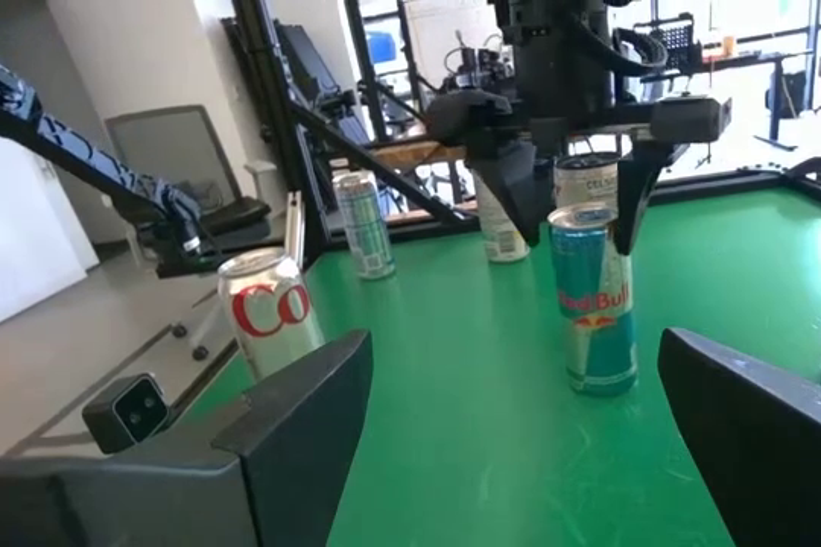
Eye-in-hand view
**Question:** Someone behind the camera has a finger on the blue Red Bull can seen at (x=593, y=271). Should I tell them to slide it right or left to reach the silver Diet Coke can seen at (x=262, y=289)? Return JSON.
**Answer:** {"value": "left"}

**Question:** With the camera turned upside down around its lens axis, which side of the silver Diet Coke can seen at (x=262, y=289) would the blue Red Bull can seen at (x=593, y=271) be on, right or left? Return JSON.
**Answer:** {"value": "left"}

